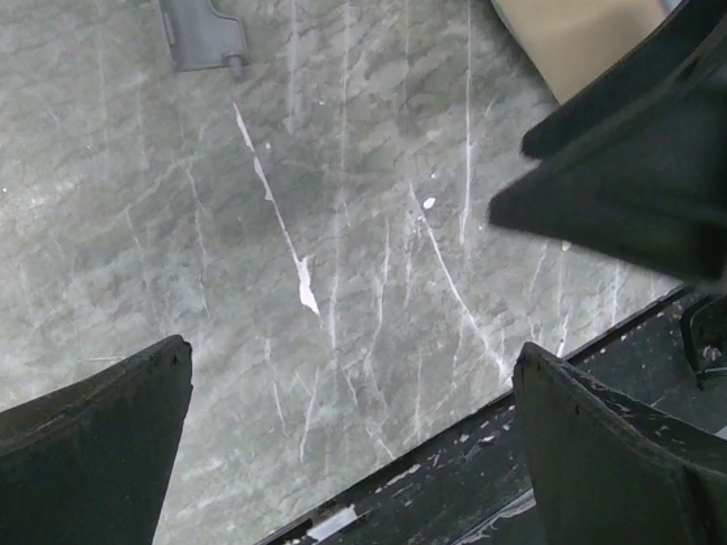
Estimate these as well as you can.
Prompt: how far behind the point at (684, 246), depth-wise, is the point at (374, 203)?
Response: 142 mm more distance.

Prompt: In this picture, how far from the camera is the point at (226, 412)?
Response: Somewhere near 292 mm.

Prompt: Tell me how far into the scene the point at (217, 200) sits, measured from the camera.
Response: 279 mm.

